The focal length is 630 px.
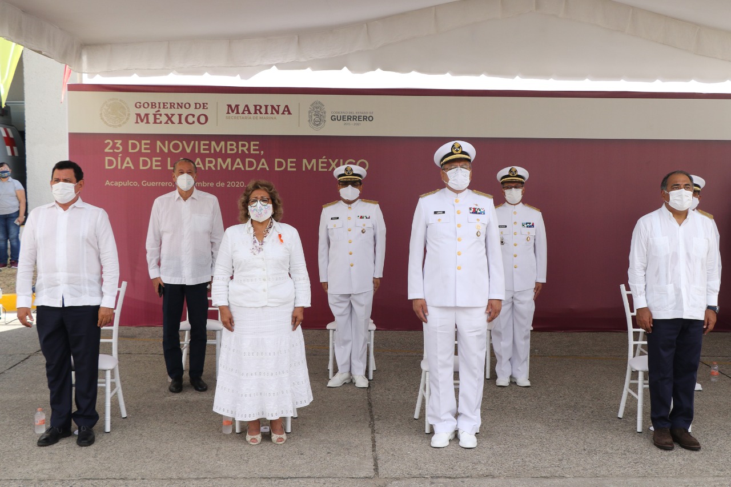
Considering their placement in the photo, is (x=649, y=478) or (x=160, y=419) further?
(x=160, y=419)

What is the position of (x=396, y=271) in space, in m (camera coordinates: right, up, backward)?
(0.36, -0.32, -7.23)

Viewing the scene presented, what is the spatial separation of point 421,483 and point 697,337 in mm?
2000

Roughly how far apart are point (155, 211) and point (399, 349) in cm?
292

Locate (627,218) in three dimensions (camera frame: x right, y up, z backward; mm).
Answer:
(3069, 294, -7324)

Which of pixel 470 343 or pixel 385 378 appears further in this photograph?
pixel 385 378

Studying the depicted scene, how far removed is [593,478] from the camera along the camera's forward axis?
3.50 metres

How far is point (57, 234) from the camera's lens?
3902mm

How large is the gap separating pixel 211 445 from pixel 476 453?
65.0 inches

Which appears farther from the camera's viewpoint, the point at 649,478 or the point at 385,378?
the point at 385,378

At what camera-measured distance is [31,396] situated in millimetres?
4816

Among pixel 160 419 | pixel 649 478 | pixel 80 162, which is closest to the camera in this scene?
pixel 649 478

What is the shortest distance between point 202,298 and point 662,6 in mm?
5451

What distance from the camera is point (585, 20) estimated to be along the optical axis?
6934mm

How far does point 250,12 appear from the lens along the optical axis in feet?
18.9

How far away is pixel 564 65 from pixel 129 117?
4.96 meters

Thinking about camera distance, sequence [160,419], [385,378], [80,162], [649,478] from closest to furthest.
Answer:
1. [649,478]
2. [160,419]
3. [385,378]
4. [80,162]

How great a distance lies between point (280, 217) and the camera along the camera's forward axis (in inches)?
161

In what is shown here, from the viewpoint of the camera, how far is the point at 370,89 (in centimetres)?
705

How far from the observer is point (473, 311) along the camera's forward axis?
3953 mm

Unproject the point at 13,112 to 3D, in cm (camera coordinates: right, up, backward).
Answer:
(-738, 275, -1312)

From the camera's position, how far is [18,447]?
3838 millimetres

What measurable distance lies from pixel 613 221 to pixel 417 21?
321cm
